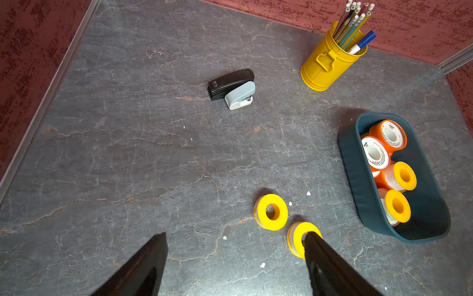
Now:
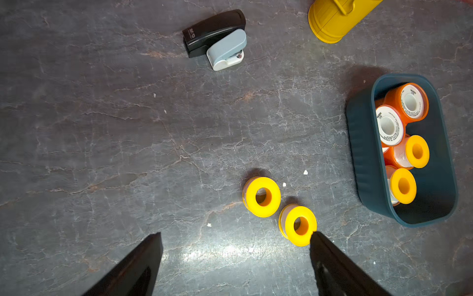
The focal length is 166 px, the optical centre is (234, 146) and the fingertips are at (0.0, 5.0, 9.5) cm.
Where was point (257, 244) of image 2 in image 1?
[268, 259]
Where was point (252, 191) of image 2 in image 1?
[262, 205]
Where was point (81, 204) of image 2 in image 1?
[119, 212]
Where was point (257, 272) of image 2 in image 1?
[269, 289]
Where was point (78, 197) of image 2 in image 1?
[117, 206]
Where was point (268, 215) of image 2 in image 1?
[278, 229]
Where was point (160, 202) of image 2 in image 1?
[183, 214]
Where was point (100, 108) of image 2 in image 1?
[142, 135]
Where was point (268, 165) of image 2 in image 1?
[275, 186]
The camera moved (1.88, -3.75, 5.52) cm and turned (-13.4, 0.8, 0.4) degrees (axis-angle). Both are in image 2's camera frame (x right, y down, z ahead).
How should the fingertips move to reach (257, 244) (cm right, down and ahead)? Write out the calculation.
Same point in image 1: (268, 259)
Lens distortion: small
Without the rotation = (268, 259) rotated by (13.4, -0.8, -0.4) degrees = (262, 209)
Shift in y = 209 - 244 = -35 px
Pixels from centre = 209 - 146 = 63 px
Depth = (focal length * move down - pixels from centre * move ahead) / shift = (166 * (-3.75) - 63 * 5.52) / (-35) = (-622.5 - 347.76) / (-35) = -970.26 / (-35) = 27.7 cm
Right of the camera: about 3.8 cm
Down from the camera: about 15.2 cm
Offset = (right, down, depth) - fingertips = (3.8, 15.2, 27.7) - (0.0, 5.0, 9.5) = (3.8, 10.2, 18.2) cm
Between the fingers? no
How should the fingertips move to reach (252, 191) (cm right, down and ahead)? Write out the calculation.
Same point in image 1: (262, 205)
Lens distortion: small
Without the rotation = (262, 205) rotated by (13.4, -0.8, -0.4) degrees = (258, 164)
Shift in y = 164 - 191 = -27 px
Pixels from centre = 164 - 146 = 18 px
Depth = (focal length * move down - pixels from centre * move ahead) / shift = (166 * (-3.75) - 18 * 5.52) / (-27) = (-622.5 - 99.36) / (-27) = -721.86 / (-27) = 26.7 cm
Right of the camera: about 2.8 cm
Down from the camera: about 6.7 cm
Offset = (right, down, depth) - fingertips = (2.8, 6.7, 26.7) - (0.0, 5.0, 9.5) = (2.8, 1.7, 17.2) cm
Between the fingers? no
